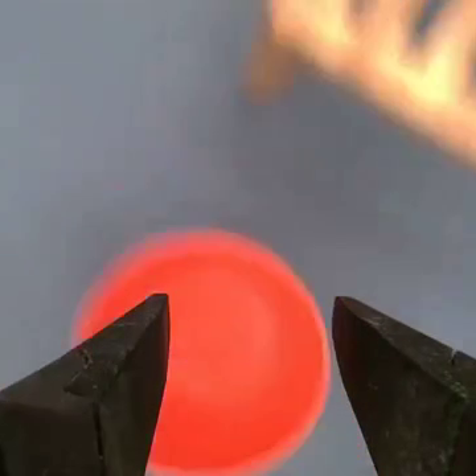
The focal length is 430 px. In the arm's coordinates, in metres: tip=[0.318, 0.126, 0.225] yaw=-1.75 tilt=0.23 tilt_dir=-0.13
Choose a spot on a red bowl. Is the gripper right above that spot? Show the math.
Red bowl: pixel (249, 364)
Spot straight below the gripper: (228, 229)
Error right in the image: about 0.015 m
Error up in the image: about -0.100 m
Image right, in the arm's axes = (cos(yaw), sin(yaw)) = (cos(-1.75), sin(-1.75)) = (-0.178, -0.984)
Image up, in the arm's axes = (-sin(yaw), cos(yaw)) = (0.984, -0.178)
Move = error right * image right + error up * image up = 0.015 * (-0.178, -0.984) + (-0.100) * (0.984, -0.178) = (-0.101, 0.003) m
Goal = tip + move = (0.318, 0.126) + (-0.101, 0.003) = (0.217, 0.129) m
Distance to move = sqrt((-0.101)^2 + 0.003^2) = 0.101 m
Lined up (within 0.02 m)? 0.101 >= 0.02, so no
